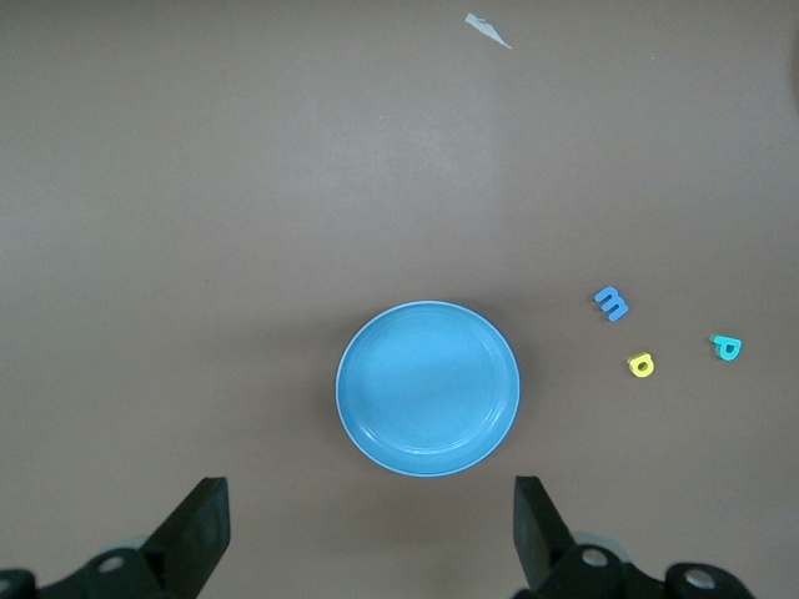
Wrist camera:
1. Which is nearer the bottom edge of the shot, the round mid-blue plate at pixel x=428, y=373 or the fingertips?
The fingertips are closer to the bottom edge than the round mid-blue plate at pixel x=428, y=373.
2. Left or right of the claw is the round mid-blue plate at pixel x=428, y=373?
Should be right.
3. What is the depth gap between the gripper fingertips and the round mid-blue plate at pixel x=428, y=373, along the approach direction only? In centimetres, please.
Approximately 36.7cm.
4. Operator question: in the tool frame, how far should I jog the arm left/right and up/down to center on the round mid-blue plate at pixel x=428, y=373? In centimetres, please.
You'd move 3.8cm right and 4.6cm down.
